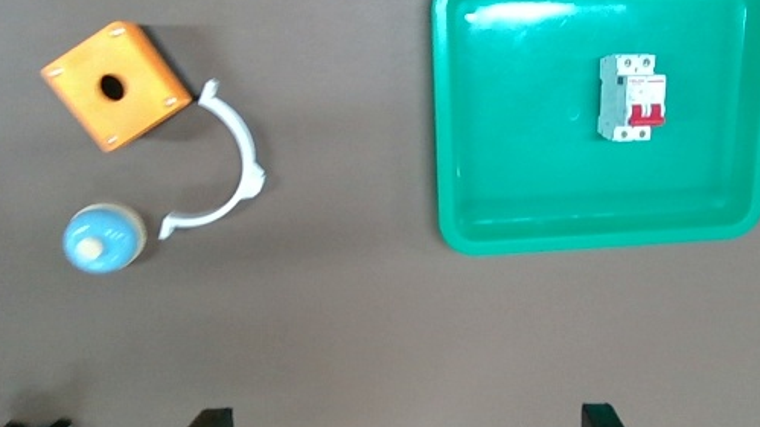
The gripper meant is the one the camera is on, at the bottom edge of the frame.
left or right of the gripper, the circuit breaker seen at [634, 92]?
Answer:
That's right.
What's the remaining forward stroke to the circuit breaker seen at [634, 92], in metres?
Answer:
0.362 metres forward.
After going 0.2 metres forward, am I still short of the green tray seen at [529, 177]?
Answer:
Yes
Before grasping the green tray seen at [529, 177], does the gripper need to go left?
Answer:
No
